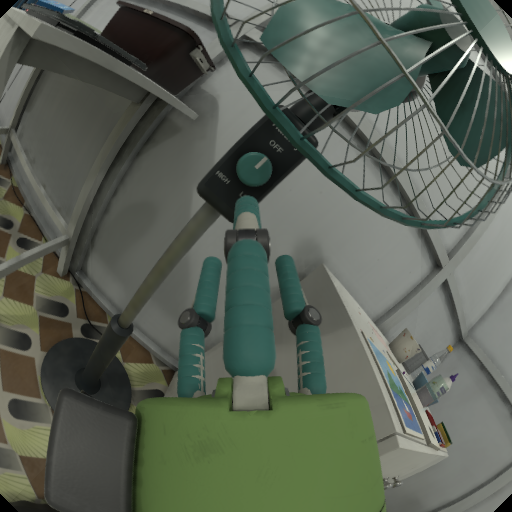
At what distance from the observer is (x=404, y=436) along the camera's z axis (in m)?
0.139

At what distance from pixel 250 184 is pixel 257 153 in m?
0.029

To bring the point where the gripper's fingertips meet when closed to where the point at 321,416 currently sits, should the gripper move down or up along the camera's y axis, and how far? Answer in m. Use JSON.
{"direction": "down", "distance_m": 0.033}

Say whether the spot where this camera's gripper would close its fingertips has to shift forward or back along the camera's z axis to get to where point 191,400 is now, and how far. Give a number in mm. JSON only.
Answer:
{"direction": "back", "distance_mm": 96}

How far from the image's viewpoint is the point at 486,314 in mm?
613

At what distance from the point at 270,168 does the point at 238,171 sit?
2.9 cm

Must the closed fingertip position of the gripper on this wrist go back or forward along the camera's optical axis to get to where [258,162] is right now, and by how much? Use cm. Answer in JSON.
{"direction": "forward", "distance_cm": 4.0}

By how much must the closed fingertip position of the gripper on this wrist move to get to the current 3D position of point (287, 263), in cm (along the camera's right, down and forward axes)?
(2.6, 0.5, 0.7)

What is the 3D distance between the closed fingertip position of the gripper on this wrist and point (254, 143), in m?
0.117

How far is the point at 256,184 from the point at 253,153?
0.028 meters

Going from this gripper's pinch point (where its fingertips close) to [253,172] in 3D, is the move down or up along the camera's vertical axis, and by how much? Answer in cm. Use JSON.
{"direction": "up", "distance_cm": 7.4}

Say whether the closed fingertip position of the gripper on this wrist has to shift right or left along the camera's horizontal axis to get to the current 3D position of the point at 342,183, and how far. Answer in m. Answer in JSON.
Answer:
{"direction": "right", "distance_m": 0.055}

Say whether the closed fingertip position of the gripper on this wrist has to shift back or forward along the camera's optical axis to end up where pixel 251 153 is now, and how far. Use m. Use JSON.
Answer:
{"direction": "forward", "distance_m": 0.037}

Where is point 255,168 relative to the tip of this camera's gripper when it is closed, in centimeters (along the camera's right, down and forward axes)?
(0.4, -7.7, 4.2)

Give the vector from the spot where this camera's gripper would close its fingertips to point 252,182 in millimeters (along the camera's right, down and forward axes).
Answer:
(2, -66, 48)

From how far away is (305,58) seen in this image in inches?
3.05

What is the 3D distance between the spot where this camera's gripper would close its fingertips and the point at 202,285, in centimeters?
3.4

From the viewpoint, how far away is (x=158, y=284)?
0.273 metres

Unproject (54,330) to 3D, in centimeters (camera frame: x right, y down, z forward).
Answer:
(-75.1, 27.8, 49.2)

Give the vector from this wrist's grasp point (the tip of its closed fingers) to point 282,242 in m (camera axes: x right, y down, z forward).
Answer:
(0.082, -0.040, 0.477)
